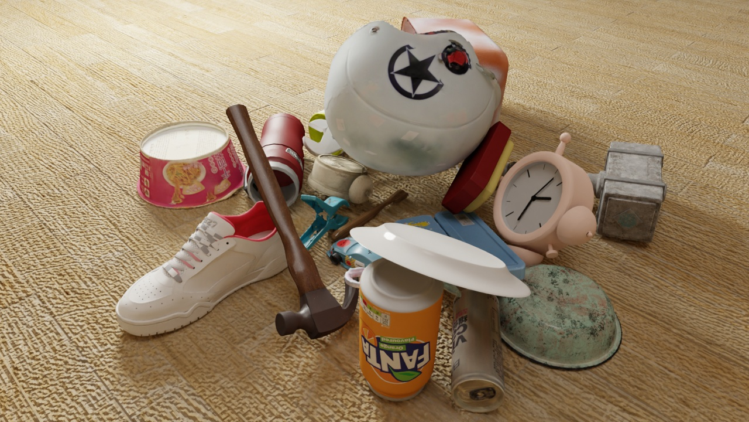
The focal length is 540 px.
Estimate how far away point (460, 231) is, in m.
0.699
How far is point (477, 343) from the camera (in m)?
0.555
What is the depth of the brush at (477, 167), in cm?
79.9
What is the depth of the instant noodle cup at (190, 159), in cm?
87.6
